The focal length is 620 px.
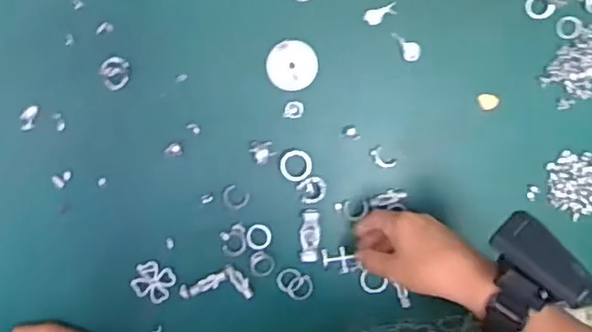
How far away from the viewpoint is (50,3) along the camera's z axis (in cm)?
52.5

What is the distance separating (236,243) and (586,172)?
0.329m

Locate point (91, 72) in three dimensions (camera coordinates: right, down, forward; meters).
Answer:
(-0.176, -0.081, 0.533)

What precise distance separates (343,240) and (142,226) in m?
0.179

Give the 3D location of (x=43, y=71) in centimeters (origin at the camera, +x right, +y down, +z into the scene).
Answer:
(-21.7, -8.1, 52.9)

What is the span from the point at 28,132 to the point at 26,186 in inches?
1.86

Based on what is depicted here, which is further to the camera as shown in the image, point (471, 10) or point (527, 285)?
point (471, 10)

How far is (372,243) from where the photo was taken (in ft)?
1.786

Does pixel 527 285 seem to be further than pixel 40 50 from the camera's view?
No

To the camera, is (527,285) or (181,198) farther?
(181,198)

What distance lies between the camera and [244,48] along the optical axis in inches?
21.32

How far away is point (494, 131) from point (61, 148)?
0.388 m

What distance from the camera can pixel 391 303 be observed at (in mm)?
566

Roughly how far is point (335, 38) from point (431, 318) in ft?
0.891

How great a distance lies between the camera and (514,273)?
40.7cm

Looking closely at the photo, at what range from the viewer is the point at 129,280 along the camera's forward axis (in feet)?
1.797

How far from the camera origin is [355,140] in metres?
0.554

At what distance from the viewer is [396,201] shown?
557mm

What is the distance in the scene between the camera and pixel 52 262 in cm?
54.6

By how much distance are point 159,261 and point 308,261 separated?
0.434ft

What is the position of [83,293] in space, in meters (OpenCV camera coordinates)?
(-0.189, 0.113, 0.549)
